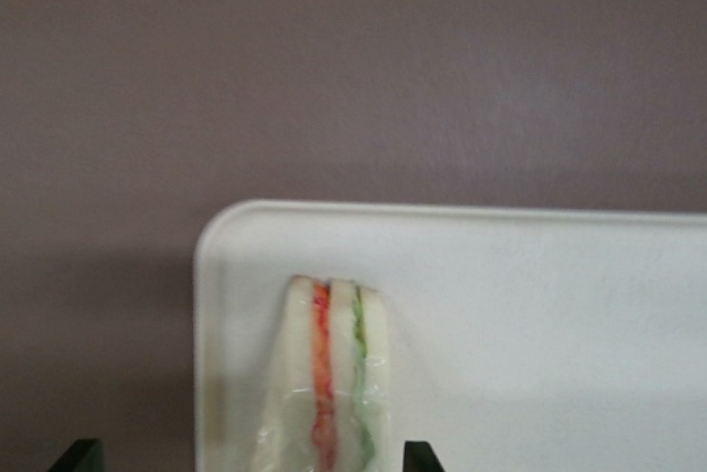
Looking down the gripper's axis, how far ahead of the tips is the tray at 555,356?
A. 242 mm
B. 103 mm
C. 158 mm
B
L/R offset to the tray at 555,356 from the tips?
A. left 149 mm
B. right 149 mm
B
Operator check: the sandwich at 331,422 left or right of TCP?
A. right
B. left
A
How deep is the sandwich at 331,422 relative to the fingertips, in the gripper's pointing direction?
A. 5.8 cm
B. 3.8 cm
A
